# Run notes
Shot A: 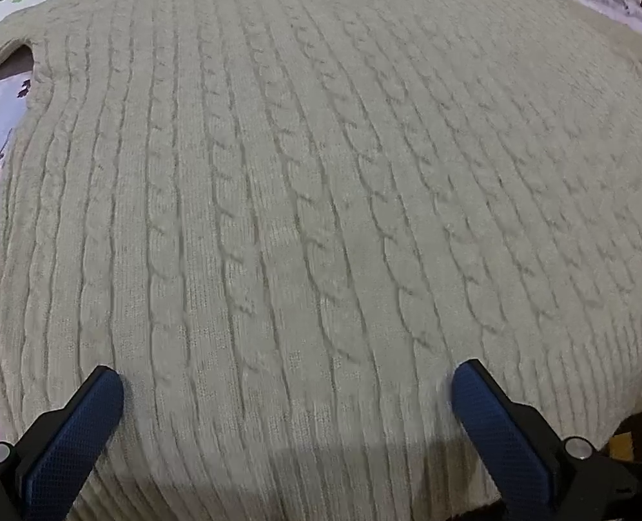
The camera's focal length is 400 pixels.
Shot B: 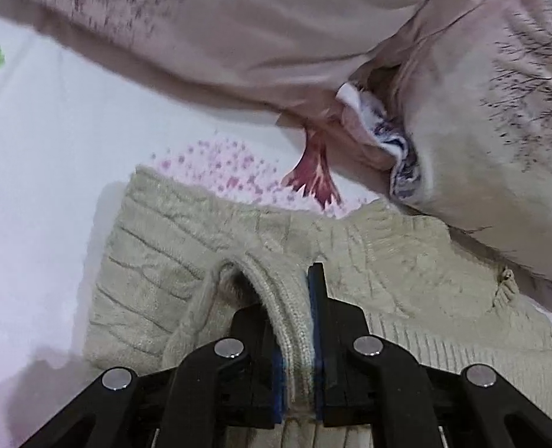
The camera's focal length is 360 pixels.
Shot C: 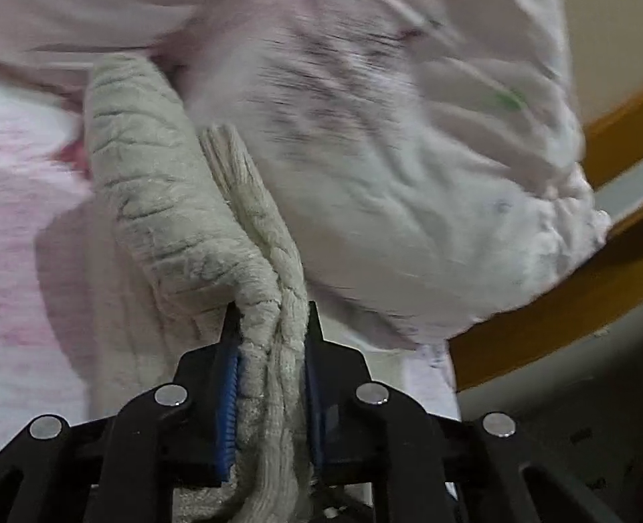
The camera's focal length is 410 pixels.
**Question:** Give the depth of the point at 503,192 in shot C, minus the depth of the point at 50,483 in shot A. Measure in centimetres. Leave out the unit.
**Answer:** 28.2

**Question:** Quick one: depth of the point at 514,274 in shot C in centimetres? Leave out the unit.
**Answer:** 42.0

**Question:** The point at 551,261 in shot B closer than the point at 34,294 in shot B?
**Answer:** no

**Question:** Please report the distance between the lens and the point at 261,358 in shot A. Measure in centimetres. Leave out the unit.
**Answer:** 11.3

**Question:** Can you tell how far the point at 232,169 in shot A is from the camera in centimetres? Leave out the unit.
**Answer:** 14.7

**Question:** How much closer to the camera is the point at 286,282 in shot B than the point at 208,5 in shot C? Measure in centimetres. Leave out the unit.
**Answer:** 13.1

